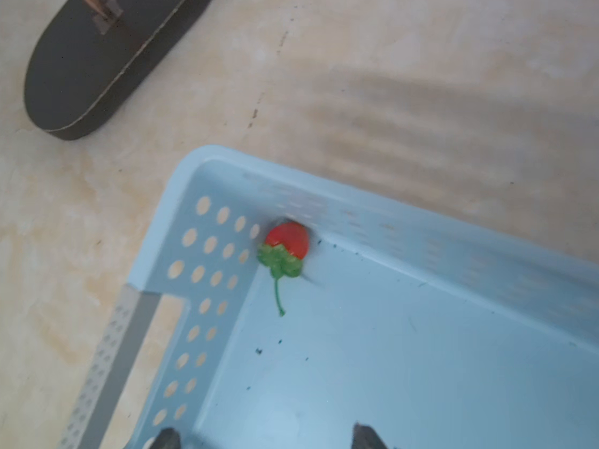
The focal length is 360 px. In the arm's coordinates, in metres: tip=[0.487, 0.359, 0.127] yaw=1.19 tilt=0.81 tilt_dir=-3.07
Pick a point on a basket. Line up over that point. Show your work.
Basket: at (200, 272)
Where the gripper would land: (351, 378)
Error right in the image ≈ -0.057 m
Error up in the image ≈ 0.046 m
Image right, in the arm's axes = (cos(yaw), sin(yaw)) = (cos(1.19), sin(1.19)) = (0.372, 0.928)
Image up, in the arm's axes = (-sin(yaw), cos(yaw)) = (-0.928, 0.372)
Move = error right × image right + error up × image up = -0.057 × (0.372, 0.928) + 0.046 × (-0.928, 0.372) = (-0.064, -0.036) m
Target = tip + move = (0.487, 0.359) + (-0.064, -0.036) = (0.423, 0.323) m
Length of the move = √((-0.064)² + (-0.036)²) = 0.073 m
Lined up before moving (within 0.02 m)? 0.073 ≥ 0.02, so no
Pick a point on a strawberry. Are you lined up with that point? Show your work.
Strawberry: at (286, 243)
Where the gripper would land: (351, 378)
Error right in the image ≈ -0.030 m
Error up in the image ≈ 0.064 m
Image right, in the arm's axes = (cos(yaw), sin(yaw)) = (cos(1.19), sin(1.19)) = (0.372, 0.928)
Image up, in the arm's axes = (-sin(yaw), cos(yaw)) = (-0.928, 0.372)
Move = error right × image right + error up × image up = -0.030 × (0.372, 0.928) + 0.064 × (-0.928, 0.372) = (-0.071, -0.004) m
Target = tip + move = (0.487, 0.359) + (-0.071, -0.004) = (0.416, 0.355) m
Length of the move = √((-0.071)² + (-0.004)²) = 0.071 m
Lined up (within 0.02 m)? 0.071 ≥ 0.02, so no
